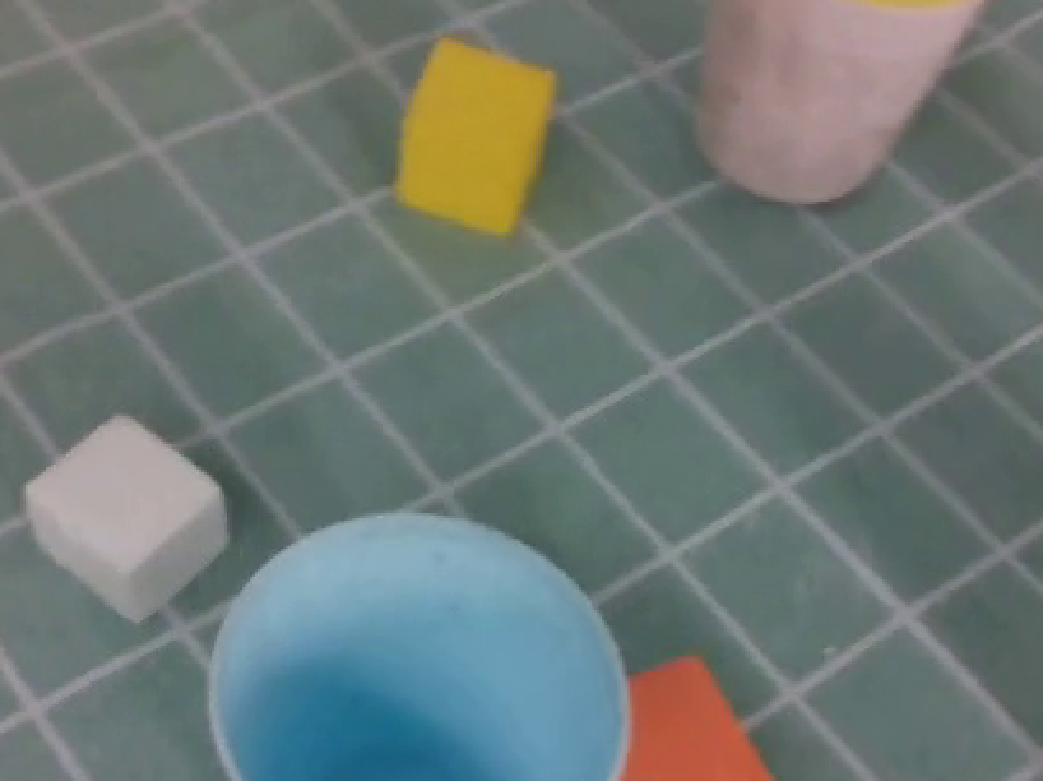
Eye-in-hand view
* **width of the yellow cube at 478,113 in scene:** 4.0 cm
* **depth reading for the yellow cube at 478,113:** 43.6 cm
